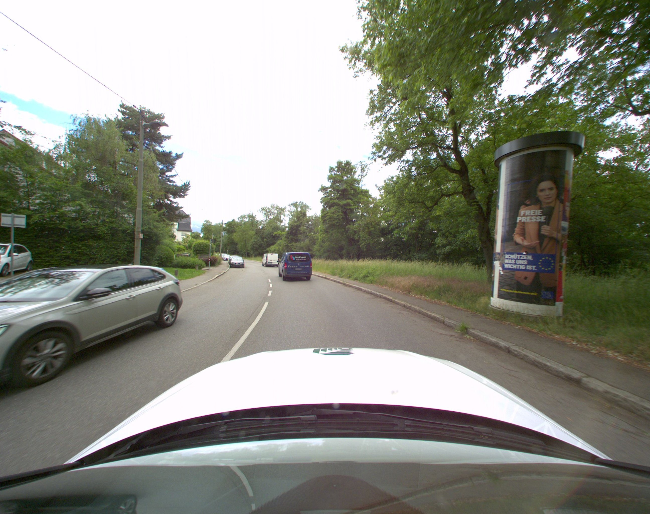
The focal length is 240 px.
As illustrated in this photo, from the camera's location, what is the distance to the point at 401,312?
22.2ft

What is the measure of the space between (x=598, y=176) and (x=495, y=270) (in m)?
13.8

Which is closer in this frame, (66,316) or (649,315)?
(66,316)

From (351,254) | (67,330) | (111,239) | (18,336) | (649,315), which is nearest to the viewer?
(18,336)

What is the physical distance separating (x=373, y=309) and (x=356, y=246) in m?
24.3

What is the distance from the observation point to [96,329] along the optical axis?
390 centimetres

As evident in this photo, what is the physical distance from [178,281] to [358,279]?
10.3m

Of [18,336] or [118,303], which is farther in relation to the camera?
[118,303]

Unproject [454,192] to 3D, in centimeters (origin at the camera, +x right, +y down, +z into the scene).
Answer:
(570, -285, 1113)

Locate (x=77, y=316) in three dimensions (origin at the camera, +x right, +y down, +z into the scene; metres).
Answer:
(-3.73, 0.89, 3.59)

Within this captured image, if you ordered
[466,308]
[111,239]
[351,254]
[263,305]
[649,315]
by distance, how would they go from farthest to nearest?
[351,254] > [111,239] > [263,305] > [466,308] > [649,315]

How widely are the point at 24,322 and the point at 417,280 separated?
9.86 m

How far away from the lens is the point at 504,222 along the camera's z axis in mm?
5901

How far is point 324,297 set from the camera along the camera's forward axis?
9.52 m

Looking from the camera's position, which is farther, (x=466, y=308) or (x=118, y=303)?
(x=466, y=308)

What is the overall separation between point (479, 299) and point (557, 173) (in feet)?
11.1

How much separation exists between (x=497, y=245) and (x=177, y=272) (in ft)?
27.2

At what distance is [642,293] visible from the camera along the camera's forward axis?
5752 mm

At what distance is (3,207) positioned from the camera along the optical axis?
47.9 feet

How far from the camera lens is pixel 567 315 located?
197 inches

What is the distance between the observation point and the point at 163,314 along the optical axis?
18.2ft

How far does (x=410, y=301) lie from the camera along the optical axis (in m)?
7.63

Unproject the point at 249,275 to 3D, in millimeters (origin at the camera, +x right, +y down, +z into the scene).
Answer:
(-6856, 1675, 20811)
